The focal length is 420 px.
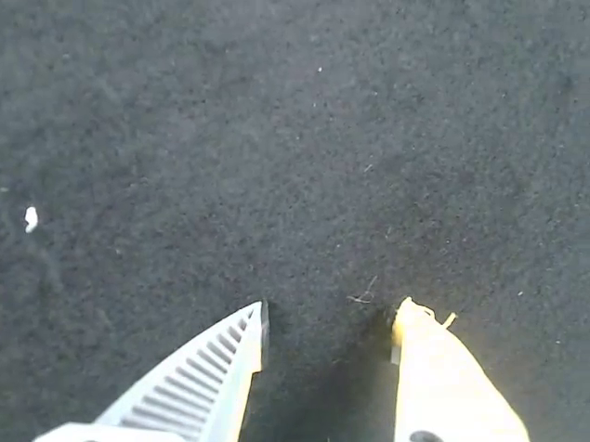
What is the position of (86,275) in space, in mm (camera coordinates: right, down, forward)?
(-52, 14, 105)

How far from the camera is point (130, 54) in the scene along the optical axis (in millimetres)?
99

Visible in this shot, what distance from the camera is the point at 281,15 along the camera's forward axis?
0.345 feet

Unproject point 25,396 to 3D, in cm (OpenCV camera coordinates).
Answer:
(-6.8, 4.5, 10.6)

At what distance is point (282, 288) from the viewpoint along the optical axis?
0.12m

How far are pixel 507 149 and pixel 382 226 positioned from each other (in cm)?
4.6

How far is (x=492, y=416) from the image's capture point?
7.6 cm

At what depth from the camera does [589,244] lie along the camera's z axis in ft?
0.47

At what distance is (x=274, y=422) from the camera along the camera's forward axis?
12.6cm

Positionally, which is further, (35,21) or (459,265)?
(459,265)

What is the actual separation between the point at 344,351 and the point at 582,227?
8.9 centimetres

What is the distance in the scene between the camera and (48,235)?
0.332ft

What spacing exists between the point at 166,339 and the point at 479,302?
9.6 cm

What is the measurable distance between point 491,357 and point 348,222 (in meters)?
0.07

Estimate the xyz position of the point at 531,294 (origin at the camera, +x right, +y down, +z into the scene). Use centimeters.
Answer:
(7.7, 2.4, 14.1)

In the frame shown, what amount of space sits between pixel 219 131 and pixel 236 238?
0.093ft

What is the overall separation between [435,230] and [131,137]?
89 millimetres

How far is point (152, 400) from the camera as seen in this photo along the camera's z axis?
8.0 cm

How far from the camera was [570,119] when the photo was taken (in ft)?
0.43
